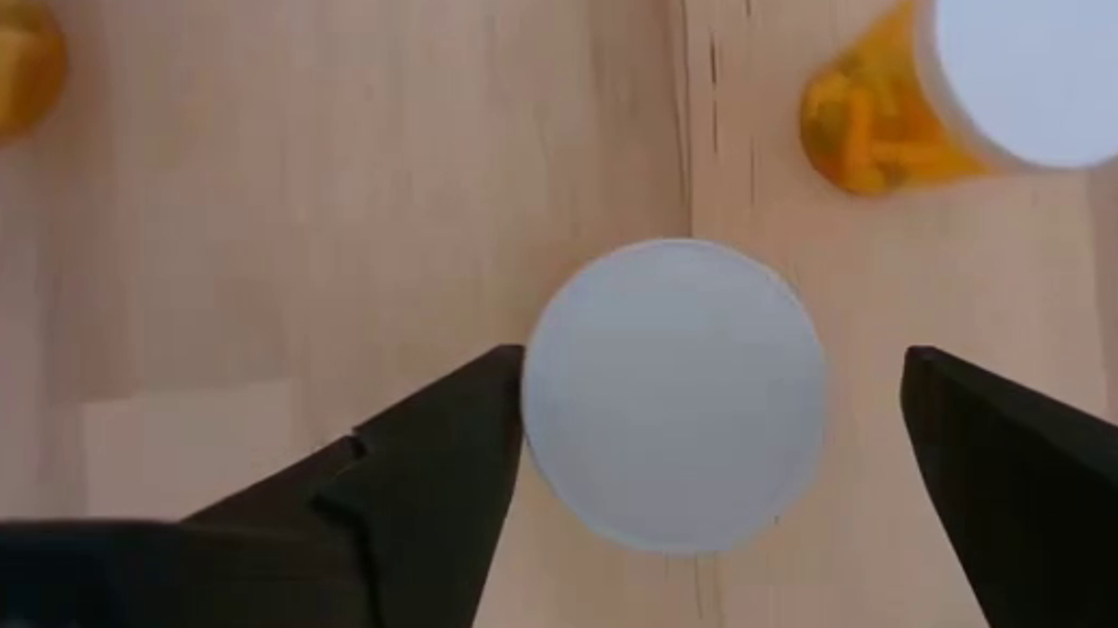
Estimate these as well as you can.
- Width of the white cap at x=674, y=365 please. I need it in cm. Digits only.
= 4.2
